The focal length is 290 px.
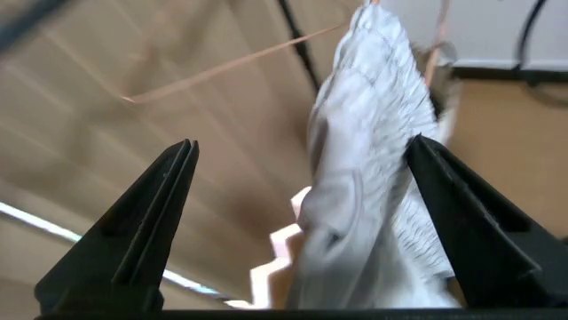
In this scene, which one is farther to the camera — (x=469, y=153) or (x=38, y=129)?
(x=469, y=153)

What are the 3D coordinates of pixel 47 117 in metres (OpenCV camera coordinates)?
(-0.439, -0.082, 0.532)

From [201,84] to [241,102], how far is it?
160mm

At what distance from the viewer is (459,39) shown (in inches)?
47.13

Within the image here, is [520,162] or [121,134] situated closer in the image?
[121,134]

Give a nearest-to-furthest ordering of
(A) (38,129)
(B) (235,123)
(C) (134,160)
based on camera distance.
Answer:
(A) (38,129) → (C) (134,160) → (B) (235,123)

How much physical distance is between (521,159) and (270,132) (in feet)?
3.11

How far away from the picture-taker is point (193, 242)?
2.953ft

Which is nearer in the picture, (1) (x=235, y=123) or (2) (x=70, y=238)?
(2) (x=70, y=238)

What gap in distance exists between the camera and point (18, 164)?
508 mm

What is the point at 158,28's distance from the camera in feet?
2.14

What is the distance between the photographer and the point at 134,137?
0.68 meters

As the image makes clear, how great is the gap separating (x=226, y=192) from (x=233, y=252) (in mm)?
268

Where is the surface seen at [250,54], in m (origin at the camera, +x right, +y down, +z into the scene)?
(-0.098, -0.326, 0.879)

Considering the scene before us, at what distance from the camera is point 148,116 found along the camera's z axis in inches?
27.57

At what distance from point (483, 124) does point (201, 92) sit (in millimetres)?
1134

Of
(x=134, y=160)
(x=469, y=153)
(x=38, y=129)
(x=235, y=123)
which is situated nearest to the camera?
(x=38, y=129)

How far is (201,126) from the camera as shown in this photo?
2.670 feet

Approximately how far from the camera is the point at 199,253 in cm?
92.4

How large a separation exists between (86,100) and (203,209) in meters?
0.45

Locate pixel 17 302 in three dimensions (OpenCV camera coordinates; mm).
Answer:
(-518, 274, 559)

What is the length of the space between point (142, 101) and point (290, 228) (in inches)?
35.20

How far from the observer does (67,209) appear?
56.4 centimetres
